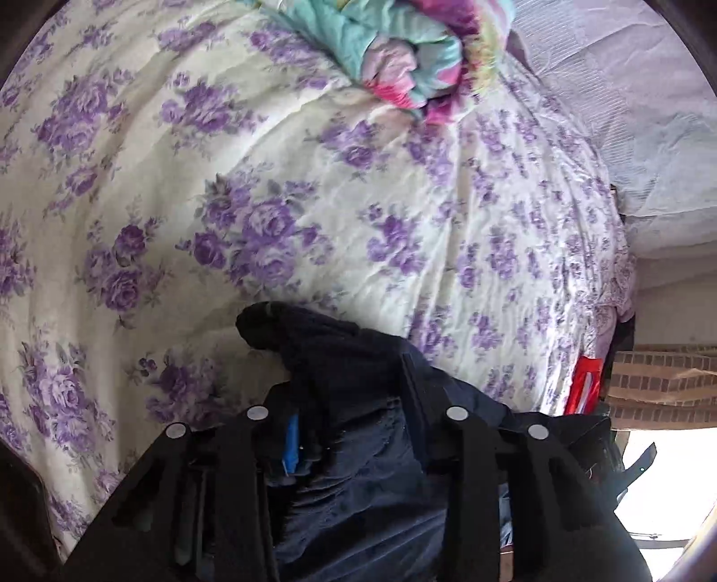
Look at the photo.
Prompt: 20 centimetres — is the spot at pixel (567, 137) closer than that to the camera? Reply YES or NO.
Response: NO

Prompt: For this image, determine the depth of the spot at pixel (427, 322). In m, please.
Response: It's roughly 0.217 metres from the lens.

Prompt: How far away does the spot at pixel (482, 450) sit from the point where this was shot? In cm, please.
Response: I'd say 6.0 centimetres.

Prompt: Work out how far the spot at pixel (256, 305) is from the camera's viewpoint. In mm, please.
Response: Roughly 134 millimetres.

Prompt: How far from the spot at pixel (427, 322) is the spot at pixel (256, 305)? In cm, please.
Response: Roughly 13.7 centimetres.

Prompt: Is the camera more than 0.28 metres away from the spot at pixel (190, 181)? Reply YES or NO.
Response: NO

